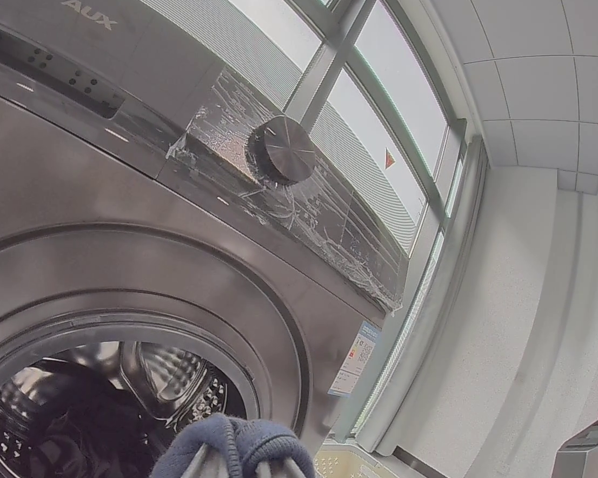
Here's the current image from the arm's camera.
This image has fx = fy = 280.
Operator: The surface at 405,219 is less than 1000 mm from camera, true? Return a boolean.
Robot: False
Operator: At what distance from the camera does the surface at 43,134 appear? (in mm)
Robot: 129
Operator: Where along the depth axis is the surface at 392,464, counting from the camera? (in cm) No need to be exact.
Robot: 171
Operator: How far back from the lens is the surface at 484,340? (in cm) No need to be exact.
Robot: 191
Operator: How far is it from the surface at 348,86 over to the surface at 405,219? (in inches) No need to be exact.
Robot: 40
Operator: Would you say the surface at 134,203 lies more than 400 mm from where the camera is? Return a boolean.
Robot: False
